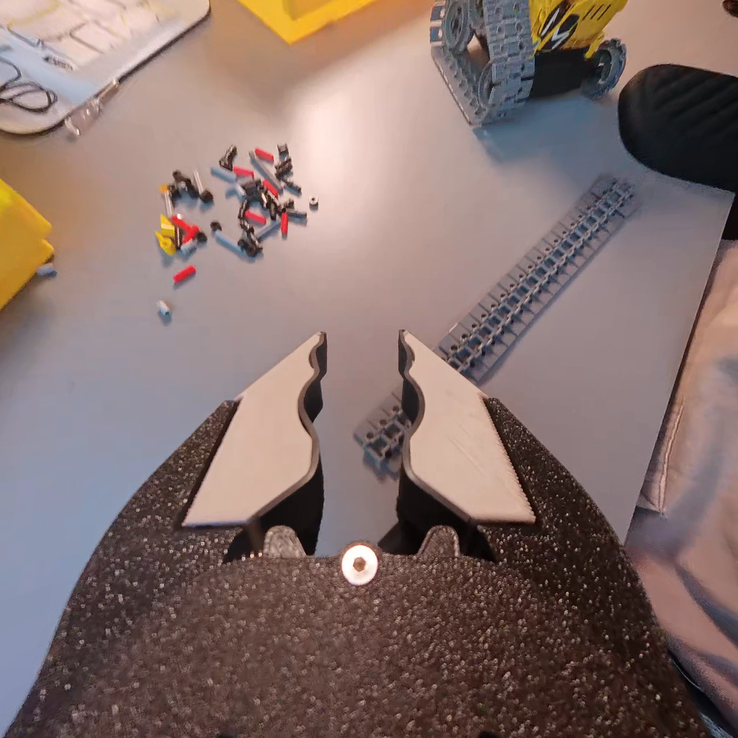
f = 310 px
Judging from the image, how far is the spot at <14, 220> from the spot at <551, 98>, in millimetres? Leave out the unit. 439
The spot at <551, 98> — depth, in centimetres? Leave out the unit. 30.2
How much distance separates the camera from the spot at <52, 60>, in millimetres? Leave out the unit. 244
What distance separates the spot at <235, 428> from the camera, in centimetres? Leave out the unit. 8.4
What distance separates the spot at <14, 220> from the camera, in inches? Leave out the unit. 7.0
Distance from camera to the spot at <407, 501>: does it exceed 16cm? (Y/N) N
